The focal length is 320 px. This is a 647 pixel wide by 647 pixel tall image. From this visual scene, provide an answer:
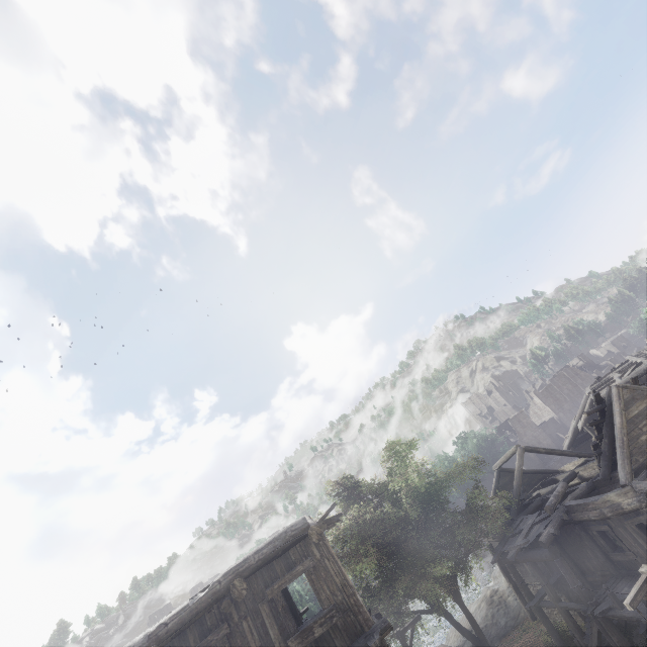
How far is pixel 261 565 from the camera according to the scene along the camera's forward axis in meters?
8.51

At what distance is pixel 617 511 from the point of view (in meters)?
14.0

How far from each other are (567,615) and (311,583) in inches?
635

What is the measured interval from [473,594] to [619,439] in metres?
35.2

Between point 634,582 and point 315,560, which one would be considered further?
point 634,582

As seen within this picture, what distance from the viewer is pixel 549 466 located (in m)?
60.4

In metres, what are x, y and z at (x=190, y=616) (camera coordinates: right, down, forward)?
(-3.22, 7.10, 7.84)

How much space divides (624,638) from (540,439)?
6098 centimetres

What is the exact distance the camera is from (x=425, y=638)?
1405 inches

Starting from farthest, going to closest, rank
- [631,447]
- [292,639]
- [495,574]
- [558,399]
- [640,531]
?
[558,399]
[495,574]
[631,447]
[640,531]
[292,639]

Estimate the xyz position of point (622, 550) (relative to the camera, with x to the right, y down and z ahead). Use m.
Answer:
(13.54, 10.29, 14.66)

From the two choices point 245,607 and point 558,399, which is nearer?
point 245,607

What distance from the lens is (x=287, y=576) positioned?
8344mm

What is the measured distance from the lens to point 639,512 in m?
13.3

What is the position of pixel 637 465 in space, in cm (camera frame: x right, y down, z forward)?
(1362, 616, 1404)

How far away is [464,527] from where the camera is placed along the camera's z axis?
2002cm

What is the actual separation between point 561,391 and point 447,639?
6053cm

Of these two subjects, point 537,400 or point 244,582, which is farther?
point 537,400

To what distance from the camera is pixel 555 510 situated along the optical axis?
16938 millimetres

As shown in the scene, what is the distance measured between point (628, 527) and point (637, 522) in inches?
32.3

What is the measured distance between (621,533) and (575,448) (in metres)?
18.6

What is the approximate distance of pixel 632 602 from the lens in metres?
9.42

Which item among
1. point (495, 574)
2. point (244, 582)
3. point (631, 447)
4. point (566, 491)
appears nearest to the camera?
point (244, 582)
